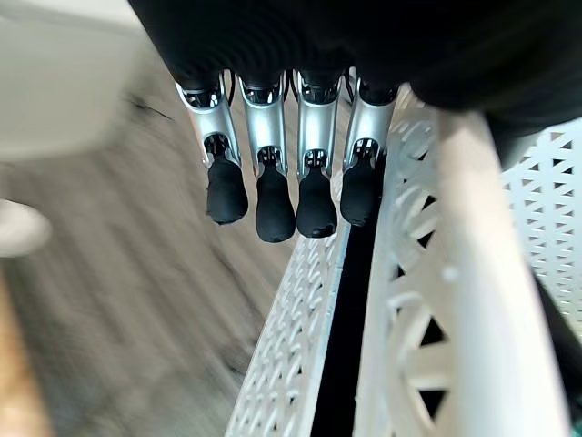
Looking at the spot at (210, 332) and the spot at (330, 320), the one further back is the spot at (210, 332).
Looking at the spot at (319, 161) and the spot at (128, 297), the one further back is the spot at (128, 297).
